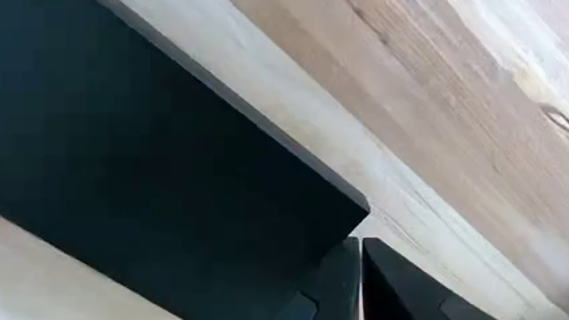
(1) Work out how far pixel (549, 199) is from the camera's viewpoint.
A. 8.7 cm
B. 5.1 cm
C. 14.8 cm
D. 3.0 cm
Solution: C.
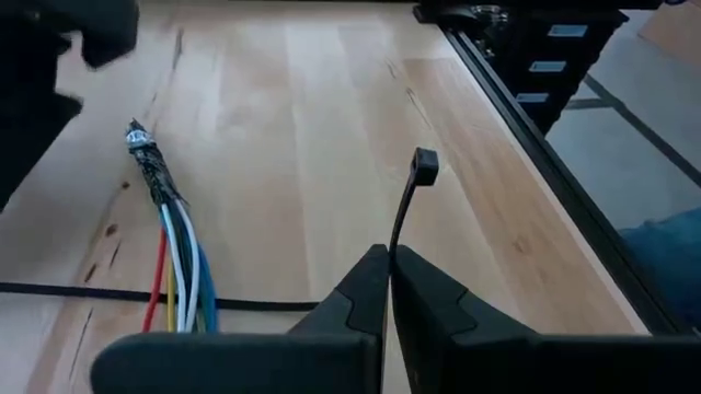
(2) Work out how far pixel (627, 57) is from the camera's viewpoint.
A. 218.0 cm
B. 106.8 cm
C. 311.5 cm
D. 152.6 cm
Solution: A.
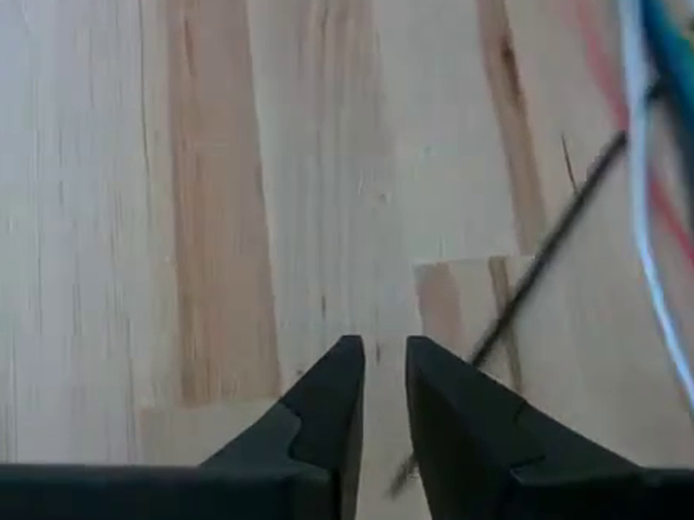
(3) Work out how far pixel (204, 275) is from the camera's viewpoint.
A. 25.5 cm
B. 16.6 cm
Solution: B.
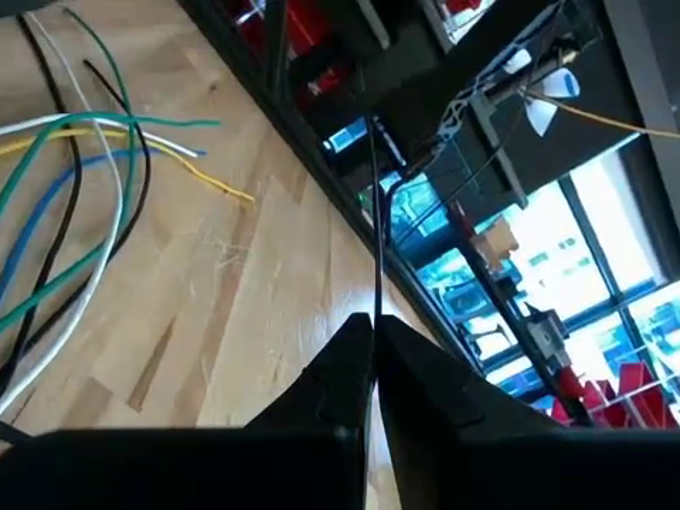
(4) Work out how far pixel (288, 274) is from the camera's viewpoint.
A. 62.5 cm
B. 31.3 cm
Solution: B.
